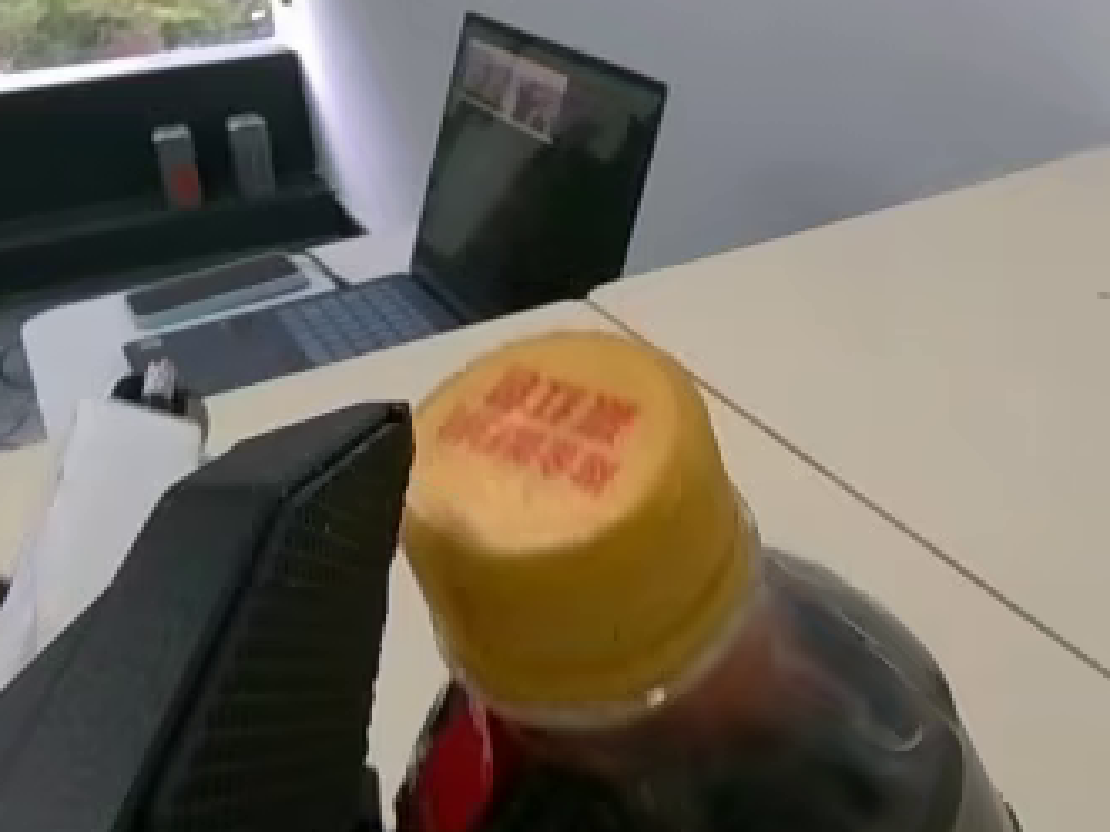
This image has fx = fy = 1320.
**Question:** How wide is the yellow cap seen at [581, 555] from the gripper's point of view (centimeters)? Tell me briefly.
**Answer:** Just about 2.3 centimetres.

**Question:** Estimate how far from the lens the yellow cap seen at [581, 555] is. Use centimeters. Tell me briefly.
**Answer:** Roughly 8.7 centimetres from the viewpoint.

